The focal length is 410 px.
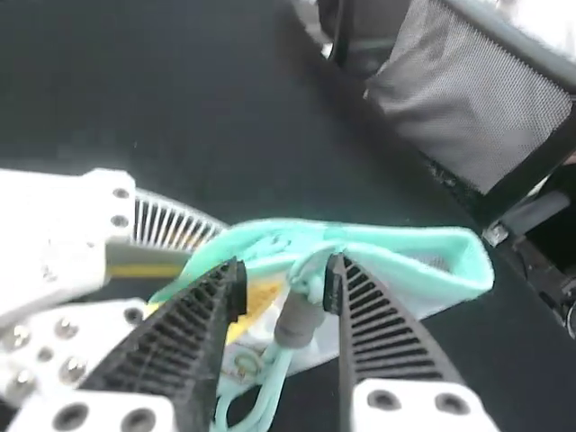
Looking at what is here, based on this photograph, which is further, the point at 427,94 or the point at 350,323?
the point at 427,94

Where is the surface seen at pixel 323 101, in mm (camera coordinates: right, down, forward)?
(56, -149, 563)

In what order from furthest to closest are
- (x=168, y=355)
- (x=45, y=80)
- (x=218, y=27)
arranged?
(x=218, y=27) > (x=45, y=80) > (x=168, y=355)

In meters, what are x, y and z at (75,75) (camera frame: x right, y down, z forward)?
(-0.237, -0.154, 0.469)

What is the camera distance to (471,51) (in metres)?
0.575

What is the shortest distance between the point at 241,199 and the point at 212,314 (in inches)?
12.85

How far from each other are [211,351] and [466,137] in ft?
2.067

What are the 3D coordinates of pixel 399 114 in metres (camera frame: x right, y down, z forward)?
(0.199, -0.163, 0.700)

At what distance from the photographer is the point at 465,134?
0.630 meters

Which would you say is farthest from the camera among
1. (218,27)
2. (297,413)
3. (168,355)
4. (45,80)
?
(218,27)

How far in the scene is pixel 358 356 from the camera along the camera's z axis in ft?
0.289

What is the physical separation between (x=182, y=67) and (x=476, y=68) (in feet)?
1.331

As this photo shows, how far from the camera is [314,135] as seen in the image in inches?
20.26

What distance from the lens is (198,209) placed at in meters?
0.402

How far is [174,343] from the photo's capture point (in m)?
0.090

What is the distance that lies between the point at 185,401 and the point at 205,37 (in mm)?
582

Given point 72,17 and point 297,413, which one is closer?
point 297,413

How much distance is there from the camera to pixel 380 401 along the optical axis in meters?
0.077

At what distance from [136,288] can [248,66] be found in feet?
1.170

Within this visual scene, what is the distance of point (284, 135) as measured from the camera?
0.501 meters

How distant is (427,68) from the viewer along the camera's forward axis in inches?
25.15

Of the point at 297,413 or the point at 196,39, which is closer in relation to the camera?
the point at 297,413

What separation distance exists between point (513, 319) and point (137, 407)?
17.58 inches
